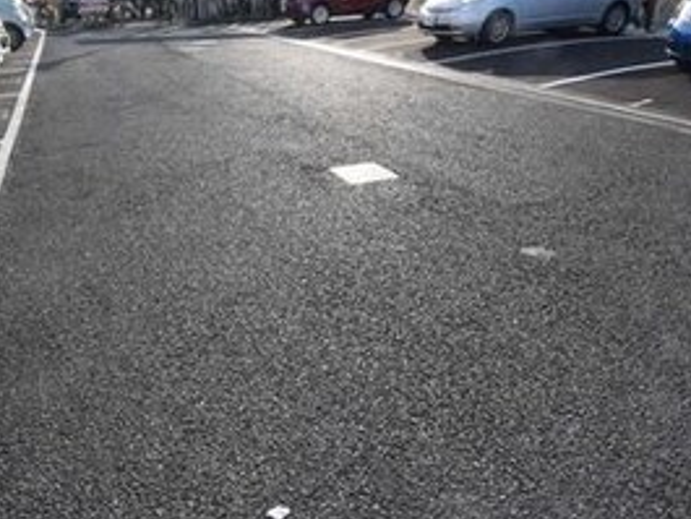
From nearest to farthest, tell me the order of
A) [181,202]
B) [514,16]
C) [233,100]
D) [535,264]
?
[535,264] → [181,202] → [233,100] → [514,16]

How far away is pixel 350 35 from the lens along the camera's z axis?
15.3 metres

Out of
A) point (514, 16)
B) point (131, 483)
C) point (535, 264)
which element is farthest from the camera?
point (514, 16)

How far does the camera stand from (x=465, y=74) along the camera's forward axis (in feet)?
31.9

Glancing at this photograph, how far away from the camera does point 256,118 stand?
7007mm

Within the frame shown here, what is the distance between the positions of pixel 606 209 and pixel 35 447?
3751mm

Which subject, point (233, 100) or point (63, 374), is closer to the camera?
point (63, 374)

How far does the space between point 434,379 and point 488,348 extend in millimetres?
361

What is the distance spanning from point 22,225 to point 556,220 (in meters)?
3.44

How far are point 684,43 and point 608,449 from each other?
7.92 meters

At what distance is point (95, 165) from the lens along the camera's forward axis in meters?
5.41

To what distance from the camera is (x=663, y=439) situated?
2494 mm

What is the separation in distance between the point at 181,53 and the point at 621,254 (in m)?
11.0

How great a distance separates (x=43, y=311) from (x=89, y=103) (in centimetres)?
572

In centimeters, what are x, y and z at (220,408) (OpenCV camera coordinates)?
(-48, 55, 253)

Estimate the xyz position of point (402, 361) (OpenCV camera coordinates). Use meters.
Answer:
(0.22, 0.41, 2.86)

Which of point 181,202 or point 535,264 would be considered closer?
point 535,264

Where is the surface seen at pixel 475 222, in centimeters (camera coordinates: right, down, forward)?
(80, -25, 430)

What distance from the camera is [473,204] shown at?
15.1 feet

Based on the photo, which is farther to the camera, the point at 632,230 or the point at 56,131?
the point at 56,131

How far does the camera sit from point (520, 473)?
2.31 m

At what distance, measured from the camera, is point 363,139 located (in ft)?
20.2

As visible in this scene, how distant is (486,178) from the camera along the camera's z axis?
16.9ft
